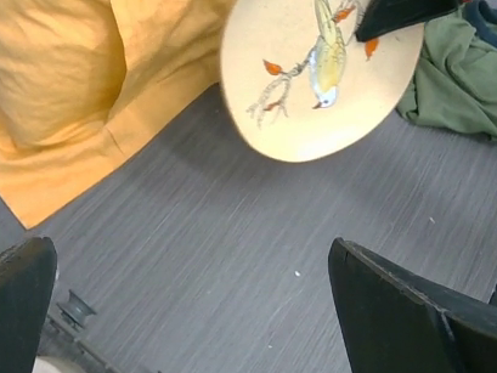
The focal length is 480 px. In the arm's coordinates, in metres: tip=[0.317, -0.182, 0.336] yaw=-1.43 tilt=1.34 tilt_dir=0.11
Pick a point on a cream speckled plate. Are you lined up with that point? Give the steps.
Cream speckled plate: at (306, 89)
Spot straight below the gripper: (140, 363)
Error right in the picture ≈ 0.130 m
Error up in the picture ≈ 0.219 m
Picture right, in the arm's axes = (cos(yaw), sin(yaw)) = (cos(-1.43), sin(-1.43)) = (0.140, -0.990)
Picture up, in the arm's axes = (-sin(yaw), cos(yaw)) = (0.990, 0.140)
Move = error right · picture right + error up · picture up = 0.130 · (0.140, -0.990) + 0.219 · (0.990, 0.140) = (0.235, -0.098) m
Target = tip + move = (0.317, -0.182) + (0.235, -0.098) = (0.552, -0.280) m
Distance to move = √(0.235² + (-0.098)²) = 0.255 m
Lined up (within 0.02 m)? 0.255 ≥ 0.02, so no
